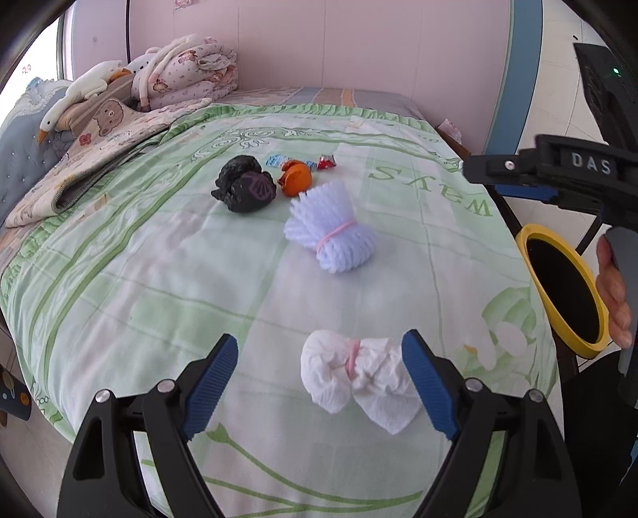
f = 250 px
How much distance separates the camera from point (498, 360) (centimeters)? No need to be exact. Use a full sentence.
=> From the lens, point (498, 360) is about 16 cm away.
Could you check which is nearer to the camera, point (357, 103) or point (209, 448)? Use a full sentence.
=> Comparing how far point (357, 103) and point (209, 448) are from the camera, the nearer is point (209, 448).
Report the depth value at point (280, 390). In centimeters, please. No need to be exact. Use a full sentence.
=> In this image, the depth of point (280, 390) is roughly 14 cm.
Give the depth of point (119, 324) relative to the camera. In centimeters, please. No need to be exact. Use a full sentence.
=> The estimated depth of point (119, 324) from the camera is 17 cm.
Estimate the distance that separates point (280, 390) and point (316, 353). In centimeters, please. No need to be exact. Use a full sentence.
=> From point (280, 390) to point (316, 353) it is 4 cm.
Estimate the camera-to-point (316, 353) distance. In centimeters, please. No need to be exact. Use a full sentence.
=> The distance from the camera to point (316, 353) is 13 cm.
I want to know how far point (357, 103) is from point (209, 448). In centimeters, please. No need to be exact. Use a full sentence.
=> The distance of point (357, 103) from point (209, 448) is about 120 cm.
